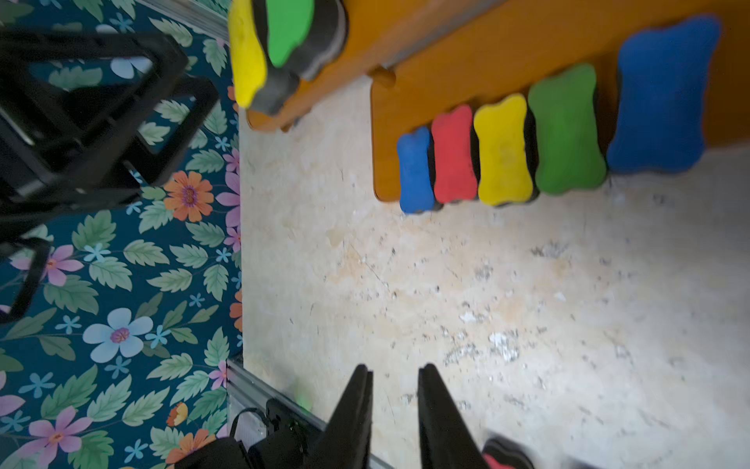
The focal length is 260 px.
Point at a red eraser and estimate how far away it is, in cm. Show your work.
Pixel: (457, 184)
Endpoints: (434, 155), (470, 152)
Apparent size = √((470 − 434)² + (155 − 152)²) = 36 px
Real size ≈ 2.9 cm
Depth = focal length × real size ÷ apparent size = 260 × 2.9 ÷ 36 = 20.9 cm
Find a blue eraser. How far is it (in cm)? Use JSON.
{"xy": [665, 57], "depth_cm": 13.5}
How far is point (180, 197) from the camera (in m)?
0.579
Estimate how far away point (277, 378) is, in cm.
46.4
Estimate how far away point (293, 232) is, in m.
0.428
